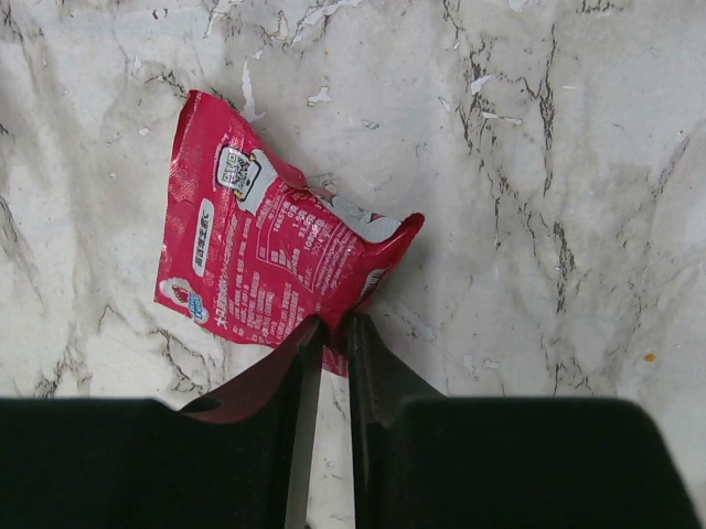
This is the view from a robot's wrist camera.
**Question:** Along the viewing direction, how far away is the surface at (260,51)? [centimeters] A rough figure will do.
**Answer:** About 14cm.

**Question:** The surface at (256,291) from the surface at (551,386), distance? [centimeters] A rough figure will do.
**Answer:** About 11cm.

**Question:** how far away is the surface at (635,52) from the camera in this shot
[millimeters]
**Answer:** About 119mm.

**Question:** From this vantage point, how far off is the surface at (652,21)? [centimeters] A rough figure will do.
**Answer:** About 12cm.

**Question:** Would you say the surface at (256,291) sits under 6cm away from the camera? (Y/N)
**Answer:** N.

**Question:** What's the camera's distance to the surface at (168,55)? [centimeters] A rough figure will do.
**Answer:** About 15cm.

